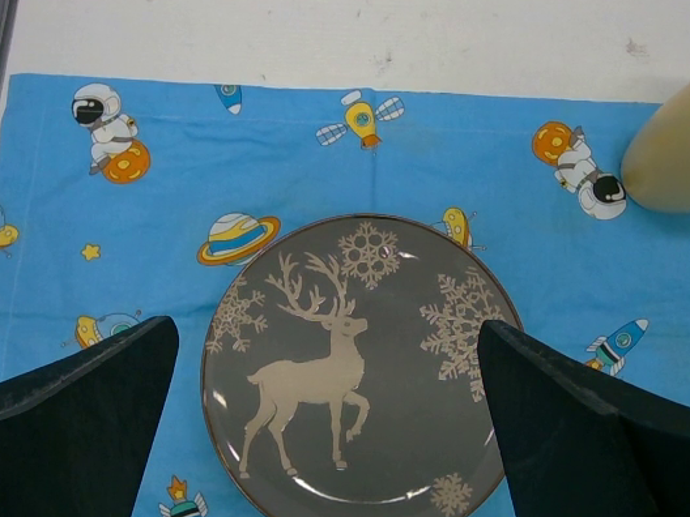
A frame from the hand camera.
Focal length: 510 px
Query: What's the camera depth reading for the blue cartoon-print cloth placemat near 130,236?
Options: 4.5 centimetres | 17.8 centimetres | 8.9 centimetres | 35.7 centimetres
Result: 35.7 centimetres
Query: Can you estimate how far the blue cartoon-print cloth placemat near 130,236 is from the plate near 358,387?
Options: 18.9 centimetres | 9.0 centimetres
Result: 18.9 centimetres
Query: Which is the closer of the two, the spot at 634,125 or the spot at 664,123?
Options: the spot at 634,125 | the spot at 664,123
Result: the spot at 664,123
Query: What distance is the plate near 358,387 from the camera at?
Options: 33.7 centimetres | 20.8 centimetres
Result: 33.7 centimetres
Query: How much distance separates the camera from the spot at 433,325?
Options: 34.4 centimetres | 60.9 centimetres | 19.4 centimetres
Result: 34.4 centimetres
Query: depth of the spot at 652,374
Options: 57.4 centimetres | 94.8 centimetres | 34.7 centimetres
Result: 34.7 centimetres
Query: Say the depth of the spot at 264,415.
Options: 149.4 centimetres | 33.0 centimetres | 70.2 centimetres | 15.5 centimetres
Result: 33.0 centimetres
